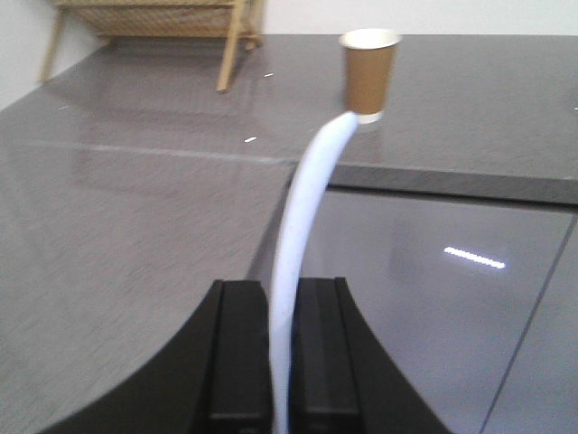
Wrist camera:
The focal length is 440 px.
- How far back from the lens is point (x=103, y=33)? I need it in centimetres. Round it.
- Roughly 112 cm
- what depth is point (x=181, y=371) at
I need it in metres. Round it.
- Roughly 0.08 m
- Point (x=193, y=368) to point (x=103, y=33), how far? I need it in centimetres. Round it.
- Roughly 121 cm
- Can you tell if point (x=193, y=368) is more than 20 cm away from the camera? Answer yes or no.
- No
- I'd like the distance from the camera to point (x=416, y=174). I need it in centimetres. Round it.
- Roughly 65 cm
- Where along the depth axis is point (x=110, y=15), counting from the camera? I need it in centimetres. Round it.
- Roughly 103 cm
